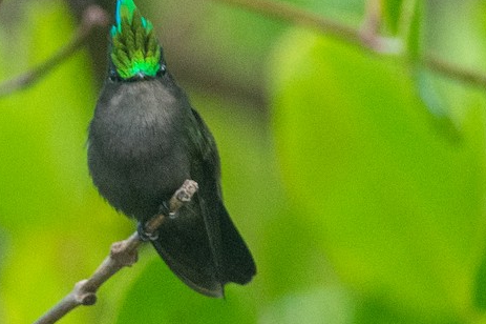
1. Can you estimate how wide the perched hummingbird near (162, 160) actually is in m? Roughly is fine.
roughly 0.03 m
